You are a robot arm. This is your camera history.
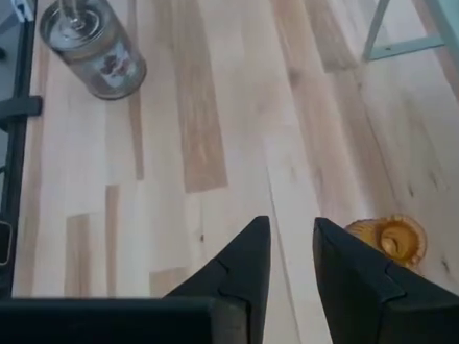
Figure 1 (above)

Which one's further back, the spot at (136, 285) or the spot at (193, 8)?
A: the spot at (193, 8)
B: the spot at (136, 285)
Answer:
A
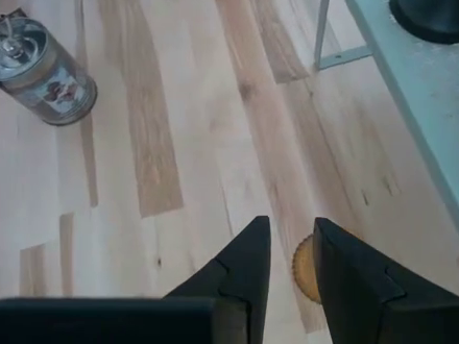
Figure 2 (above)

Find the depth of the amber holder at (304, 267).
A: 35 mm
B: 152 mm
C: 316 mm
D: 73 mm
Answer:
C
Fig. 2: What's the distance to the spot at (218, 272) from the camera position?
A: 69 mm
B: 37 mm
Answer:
A
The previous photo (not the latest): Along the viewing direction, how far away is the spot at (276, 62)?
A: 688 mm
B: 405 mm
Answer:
B
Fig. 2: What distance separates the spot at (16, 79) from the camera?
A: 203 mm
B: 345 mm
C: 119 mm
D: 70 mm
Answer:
B
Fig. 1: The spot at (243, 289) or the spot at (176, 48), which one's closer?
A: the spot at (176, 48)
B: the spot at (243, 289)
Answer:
B
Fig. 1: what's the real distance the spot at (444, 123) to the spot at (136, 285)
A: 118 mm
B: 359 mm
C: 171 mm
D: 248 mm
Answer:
B
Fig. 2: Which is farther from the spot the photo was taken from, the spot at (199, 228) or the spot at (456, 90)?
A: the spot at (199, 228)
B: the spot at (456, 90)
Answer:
A
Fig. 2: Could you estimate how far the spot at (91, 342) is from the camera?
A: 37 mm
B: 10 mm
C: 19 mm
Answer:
A
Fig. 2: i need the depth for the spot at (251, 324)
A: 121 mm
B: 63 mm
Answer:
B
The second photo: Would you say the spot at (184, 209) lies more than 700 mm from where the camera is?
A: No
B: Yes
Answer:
A
